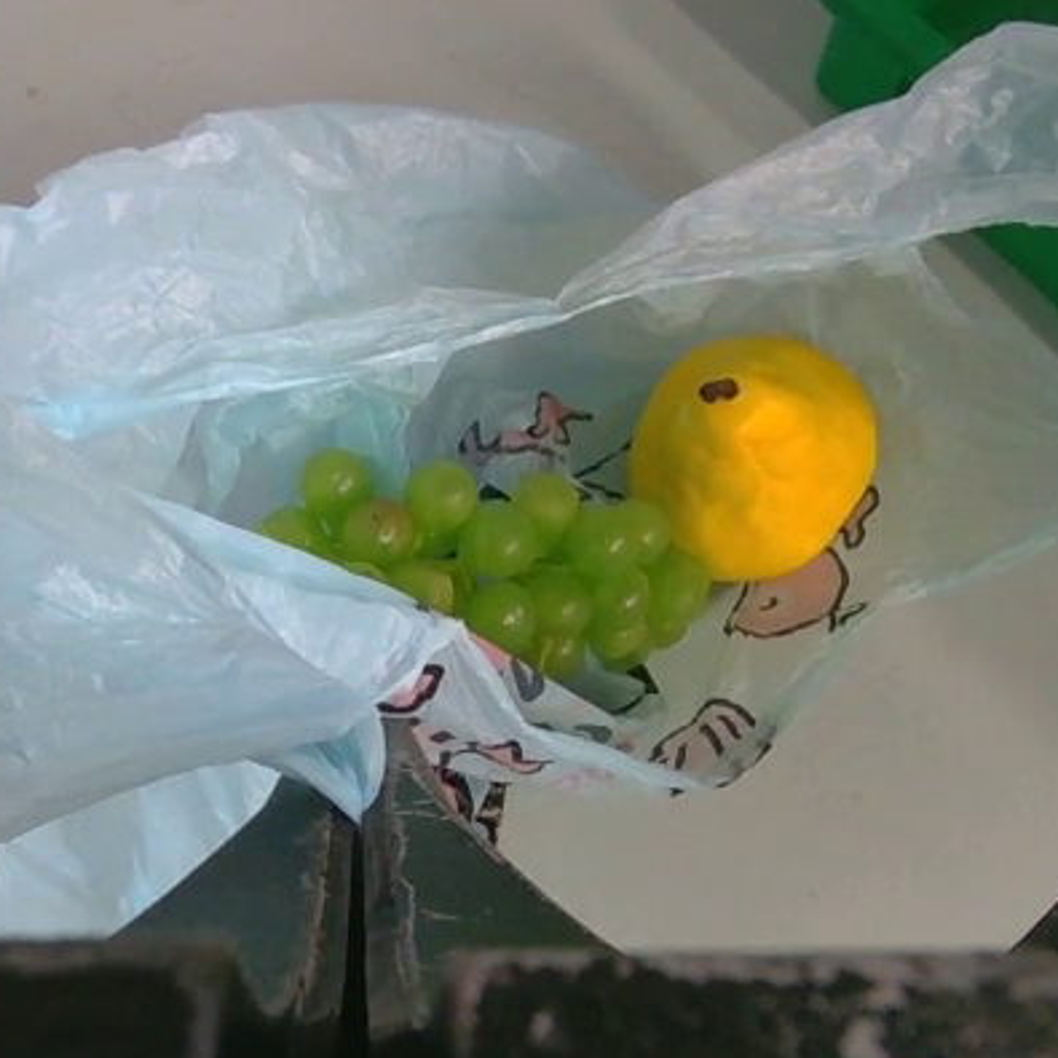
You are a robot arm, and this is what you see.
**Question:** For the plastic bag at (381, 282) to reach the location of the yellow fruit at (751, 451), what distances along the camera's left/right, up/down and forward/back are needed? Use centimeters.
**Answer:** 10.0 cm to the right; 3.3 cm down; 4.4 cm forward

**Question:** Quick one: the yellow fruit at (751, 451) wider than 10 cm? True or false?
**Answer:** false

